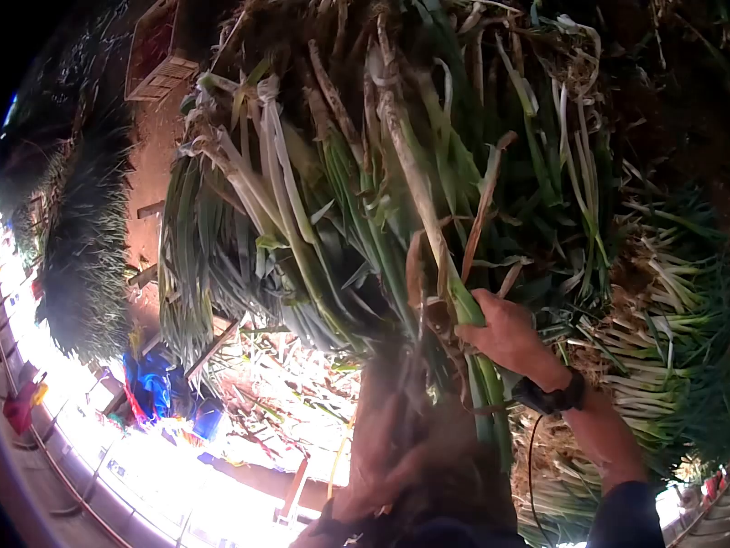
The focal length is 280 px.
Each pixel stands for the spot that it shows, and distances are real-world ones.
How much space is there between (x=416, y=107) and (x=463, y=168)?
15.7 cm

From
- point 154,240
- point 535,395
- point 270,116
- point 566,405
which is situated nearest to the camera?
point 566,405

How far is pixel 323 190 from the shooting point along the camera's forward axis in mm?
531

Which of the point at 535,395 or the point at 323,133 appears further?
the point at 323,133

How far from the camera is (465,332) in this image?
1.160 ft

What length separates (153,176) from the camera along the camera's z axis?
1.189 metres

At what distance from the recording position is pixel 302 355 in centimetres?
139.8

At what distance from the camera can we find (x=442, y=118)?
459mm

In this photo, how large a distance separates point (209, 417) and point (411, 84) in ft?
7.257

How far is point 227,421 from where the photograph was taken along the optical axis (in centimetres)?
170.7

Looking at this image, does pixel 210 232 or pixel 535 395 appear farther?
pixel 210 232

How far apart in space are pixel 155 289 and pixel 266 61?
1604 millimetres

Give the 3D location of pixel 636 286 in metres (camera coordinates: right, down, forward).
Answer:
(1.027, 0.043, 0.692)

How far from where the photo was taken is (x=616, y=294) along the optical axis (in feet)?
2.462

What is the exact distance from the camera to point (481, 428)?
38.4 cm

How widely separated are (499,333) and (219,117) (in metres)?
0.662

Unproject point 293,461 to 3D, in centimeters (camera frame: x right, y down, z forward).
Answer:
(-64.4, 152.2, 188.5)

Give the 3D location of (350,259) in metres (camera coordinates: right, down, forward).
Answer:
(-0.035, -0.033, 0.653)

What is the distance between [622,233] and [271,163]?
118.1cm

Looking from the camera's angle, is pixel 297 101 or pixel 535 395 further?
pixel 297 101

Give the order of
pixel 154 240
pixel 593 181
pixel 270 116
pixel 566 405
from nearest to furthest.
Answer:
pixel 566 405 < pixel 270 116 < pixel 593 181 < pixel 154 240

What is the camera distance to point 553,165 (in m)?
0.488

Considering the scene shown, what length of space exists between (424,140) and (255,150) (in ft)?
1.142
